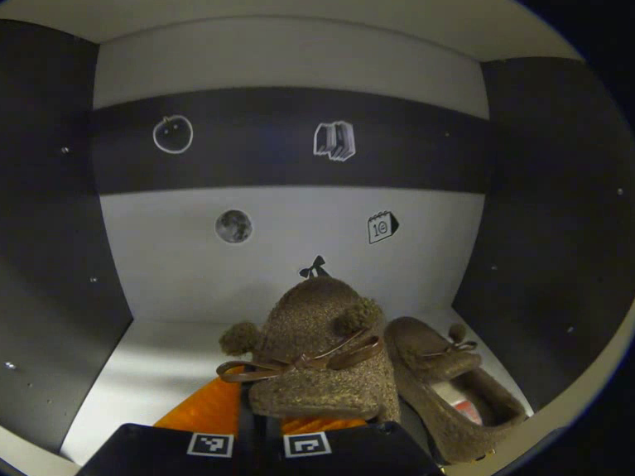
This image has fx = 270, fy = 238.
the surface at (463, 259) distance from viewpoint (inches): 14.5
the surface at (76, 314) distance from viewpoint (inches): 6.9
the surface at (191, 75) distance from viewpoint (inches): 8.0
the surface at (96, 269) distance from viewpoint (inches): 8.8
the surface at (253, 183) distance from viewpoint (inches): 10.4
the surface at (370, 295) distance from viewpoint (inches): 14.0
